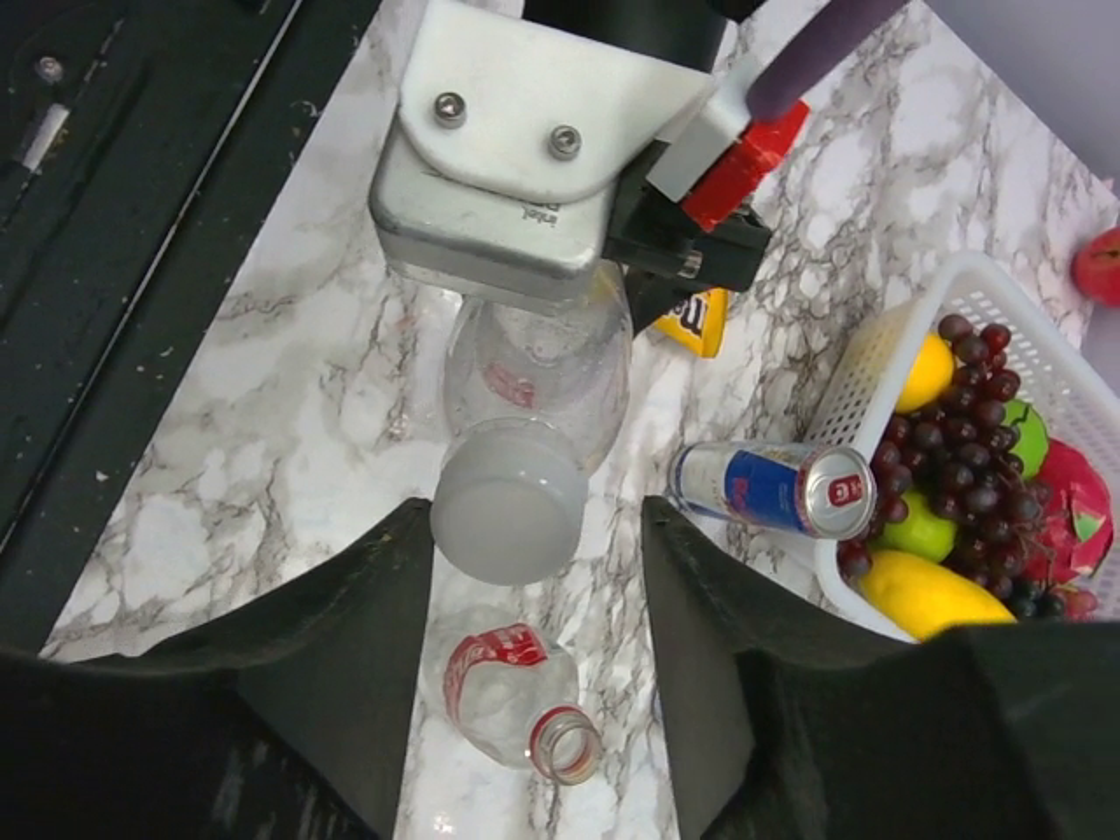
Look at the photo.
Can you tell how far the soda can at x=802, y=489 is from the camera?
a) 13.7 cm
b) 36.3 cm
c) 22.3 cm
b

how far the short bottle at x=503, y=681 from the soda can at x=802, y=489
a) 18.2 cm
b) 4.0 cm
c) 1.9 cm
d) 8.5 cm
a

Teleop here, how wide is the soda can at x=802, y=489 so I can set the jaws?
a) 7.1 cm
b) 4.8 cm
b

